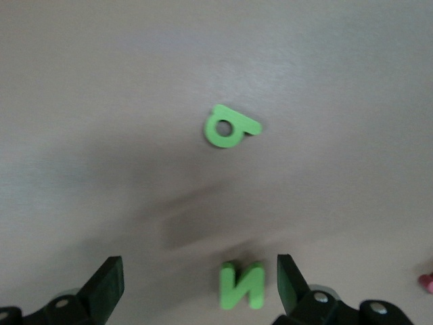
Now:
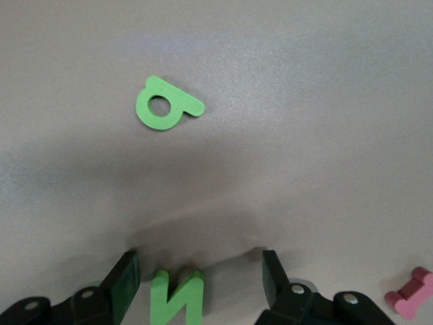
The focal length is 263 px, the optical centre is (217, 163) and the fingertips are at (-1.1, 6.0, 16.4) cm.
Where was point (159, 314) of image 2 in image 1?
[228, 298]
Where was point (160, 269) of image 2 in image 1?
[226, 261]
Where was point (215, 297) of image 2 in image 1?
[275, 281]
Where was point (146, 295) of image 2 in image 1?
[215, 283]
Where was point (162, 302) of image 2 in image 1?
[229, 288]
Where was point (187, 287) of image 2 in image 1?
[249, 276]
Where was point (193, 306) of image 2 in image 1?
[255, 291]
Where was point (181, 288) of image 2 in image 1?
[244, 277]
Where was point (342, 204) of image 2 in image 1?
[377, 201]
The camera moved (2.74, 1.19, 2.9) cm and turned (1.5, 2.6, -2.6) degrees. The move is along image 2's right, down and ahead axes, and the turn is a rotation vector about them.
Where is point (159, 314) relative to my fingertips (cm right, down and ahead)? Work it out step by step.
Same point in image 1: (228, 298)
Lens distortion: small
Without the rotation = (228, 298) rotated by (-1.5, -2.6, 2.6) degrees = (210, 307)
Parallax in x = 210 - 159 = 51 px
Pixels from centre = 210 - 217 = -7 px
Depth = (focal length * move right - pixels from centre * move ahead) / parallax = (263 * 2.74 - (-7) * 2.9) / 51 = (720.62 - (-20.3)) / 51 = 740.92 / 51 = 14.5 cm
Right of the camera = (x - centre x) * depth / focal length = (159 - 217) * 14.5 / 263 = -3.2 cm
Down from the camera = (y - centre y) * depth / focal length = (314 - 163) * 14.5 / 263 = 8.3 cm
Offset = (right, down, depth) - fingertips = (-3.2, 8.3, 14.5) - (-1.1, 6.0, 16.4) = (-2.1, 2.3, -1.9) cm
Would the fingertips close on that exact spot? no
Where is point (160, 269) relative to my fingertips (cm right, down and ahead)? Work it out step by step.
Same point in image 1: (226, 261)
Lens distortion: small
Without the rotation = (226, 261) rotated by (-1.5, -2.6, 2.6) degrees = (209, 269)
Parallax in x = 209 - 160 = 49 px
Pixels from centre = 209 - 217 = -8 px
Depth = (focal length * move right - pixels from centre * move ahead) / parallax = (263 * 2.74 - (-8) * 2.9) / 49 = (720.62 - (-23.2)) / 49 = 743.82 / 49 = 15.2 cm
Right of the camera = (x - centre x) * depth / focal length = (160 - 217) * 15.2 / 263 = -3.3 cm
Down from the camera = (y - centre y) * depth / focal length = (269 - 163) * 15.2 / 263 = 6.1 cm
Offset = (right, down, depth) - fingertips = (-3.3, 6.1, 15.2) - (-1.1, 6.0, 16.4) = (-2.2, 0.1, -1.2) cm
Would the fingertips close on that exact spot? maybe
